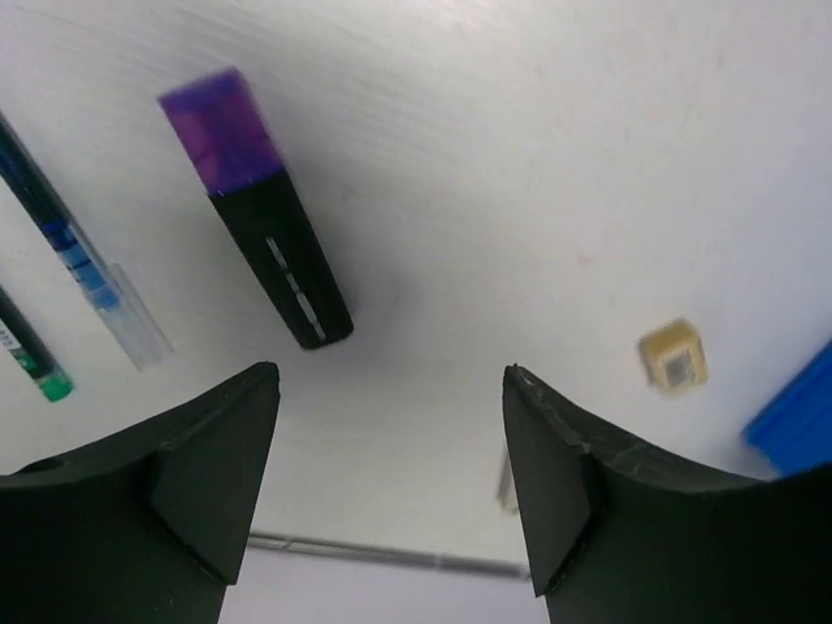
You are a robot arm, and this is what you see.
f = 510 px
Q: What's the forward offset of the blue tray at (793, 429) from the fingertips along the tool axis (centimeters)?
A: approximately 4 cm
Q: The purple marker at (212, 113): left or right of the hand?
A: left
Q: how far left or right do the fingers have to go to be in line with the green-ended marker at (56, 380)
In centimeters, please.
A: left 14 cm
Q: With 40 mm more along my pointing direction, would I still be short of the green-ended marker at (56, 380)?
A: no
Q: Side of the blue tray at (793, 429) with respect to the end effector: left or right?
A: right
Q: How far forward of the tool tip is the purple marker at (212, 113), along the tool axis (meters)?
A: approximately 0.06 m
